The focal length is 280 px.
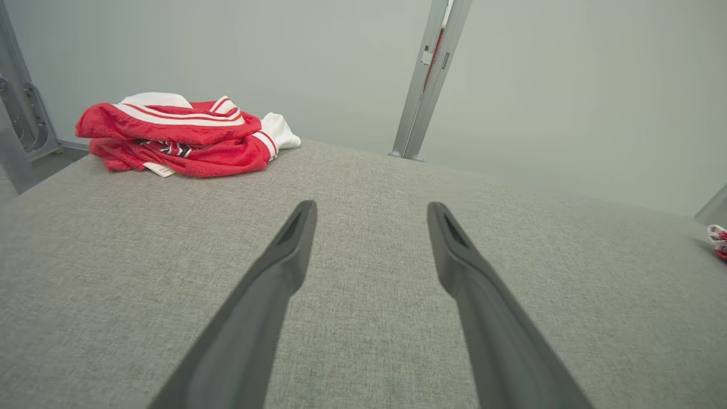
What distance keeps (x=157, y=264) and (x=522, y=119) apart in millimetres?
773

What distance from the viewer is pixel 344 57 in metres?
0.63

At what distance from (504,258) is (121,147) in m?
0.41

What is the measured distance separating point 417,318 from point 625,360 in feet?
0.55

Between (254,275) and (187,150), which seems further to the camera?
(187,150)

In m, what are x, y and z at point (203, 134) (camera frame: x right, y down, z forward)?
(-0.166, -0.063, 0.288)

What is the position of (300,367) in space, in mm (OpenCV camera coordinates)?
(-37, 103, 163)

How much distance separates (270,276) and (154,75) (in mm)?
833

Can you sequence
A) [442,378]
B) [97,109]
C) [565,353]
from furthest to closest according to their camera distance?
[97,109] > [565,353] > [442,378]

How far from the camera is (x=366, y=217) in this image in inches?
10.95

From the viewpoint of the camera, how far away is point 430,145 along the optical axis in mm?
739

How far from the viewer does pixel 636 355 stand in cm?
20.7

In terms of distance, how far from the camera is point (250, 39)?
0.62 meters

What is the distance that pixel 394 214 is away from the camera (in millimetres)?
292

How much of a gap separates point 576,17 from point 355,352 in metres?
0.76

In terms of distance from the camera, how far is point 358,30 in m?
0.60

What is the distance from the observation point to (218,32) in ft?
2.00

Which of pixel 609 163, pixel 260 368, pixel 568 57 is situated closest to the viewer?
pixel 260 368

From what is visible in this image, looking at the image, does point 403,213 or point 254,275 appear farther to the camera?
point 403,213

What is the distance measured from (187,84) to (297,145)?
491 mm

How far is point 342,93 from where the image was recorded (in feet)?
2.21

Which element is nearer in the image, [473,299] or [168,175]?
[473,299]

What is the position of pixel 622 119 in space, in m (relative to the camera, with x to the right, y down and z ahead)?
(0.654, -0.190, 0.671)
